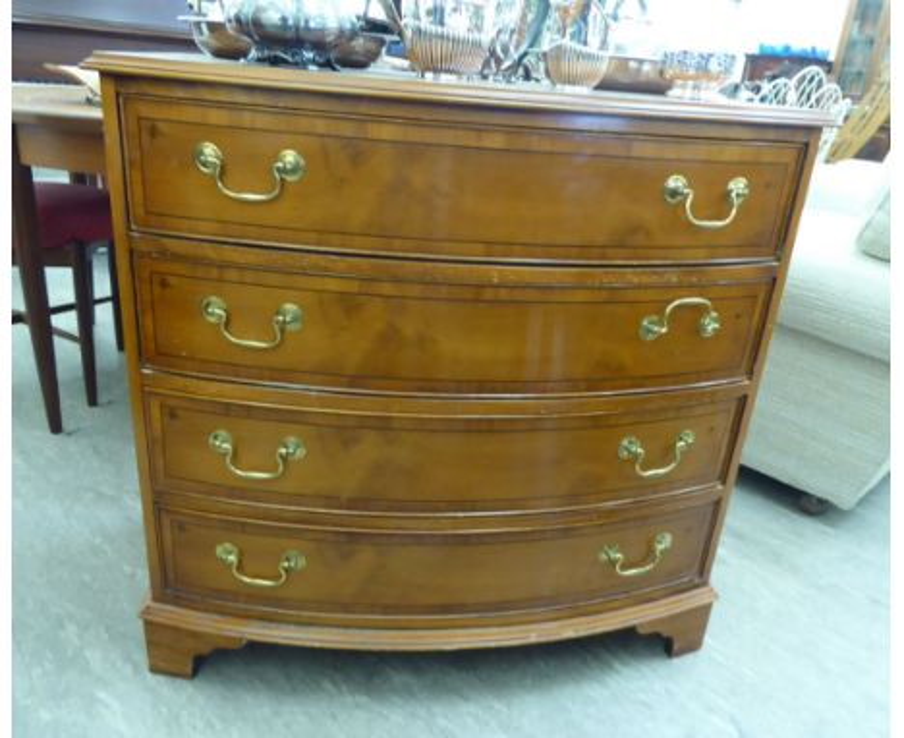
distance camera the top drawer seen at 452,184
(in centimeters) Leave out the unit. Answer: 109.3
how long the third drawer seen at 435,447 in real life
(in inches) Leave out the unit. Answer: 27.5
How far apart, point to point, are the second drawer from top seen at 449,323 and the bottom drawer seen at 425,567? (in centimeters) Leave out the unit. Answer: 33.3
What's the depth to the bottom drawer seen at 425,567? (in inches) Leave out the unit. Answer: 51.0
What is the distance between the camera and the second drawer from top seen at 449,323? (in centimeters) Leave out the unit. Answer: 115.6
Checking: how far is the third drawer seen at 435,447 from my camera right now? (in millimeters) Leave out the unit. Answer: 1221
